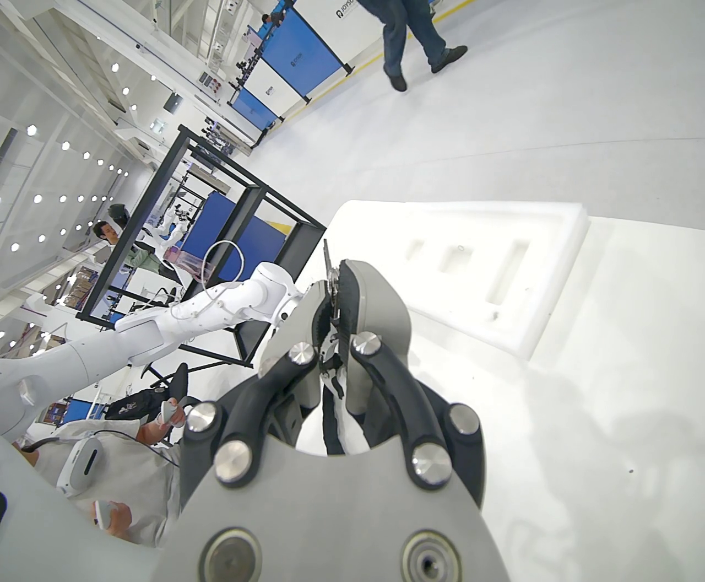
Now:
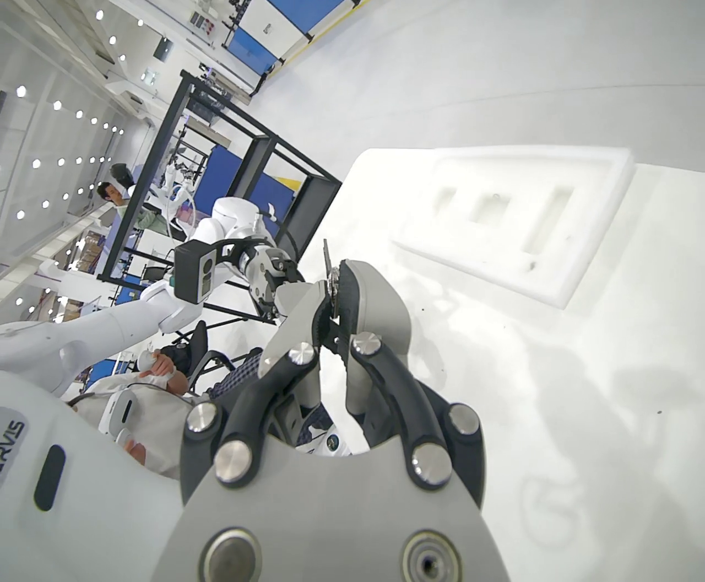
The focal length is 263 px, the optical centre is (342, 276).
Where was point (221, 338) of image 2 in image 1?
[203, 382]
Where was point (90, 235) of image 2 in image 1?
[83, 270]
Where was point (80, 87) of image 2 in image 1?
[90, 131]
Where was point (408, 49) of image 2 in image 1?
[395, 112]
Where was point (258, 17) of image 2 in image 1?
[262, 80]
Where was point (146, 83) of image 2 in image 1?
[154, 131]
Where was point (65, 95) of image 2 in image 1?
[75, 136]
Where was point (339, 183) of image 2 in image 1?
[324, 229]
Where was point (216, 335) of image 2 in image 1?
[197, 379]
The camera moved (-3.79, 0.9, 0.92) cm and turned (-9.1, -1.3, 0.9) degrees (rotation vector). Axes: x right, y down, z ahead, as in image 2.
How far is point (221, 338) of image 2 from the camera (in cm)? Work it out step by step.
Same point in image 1: (203, 382)
Lens distortion: small
With the camera's turn undone = (203, 382) rotated by (9.1, 1.3, -0.9) degrees = (218, 337)
Shift in x = 218 - 221 = -3 px, too small to triangulate
Depth ≈ 260.7 cm
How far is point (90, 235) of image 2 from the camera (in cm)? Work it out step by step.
Same point in image 1: (83, 270)
Lens distortion: too large to triangulate
Depth ≈ 482.7 cm
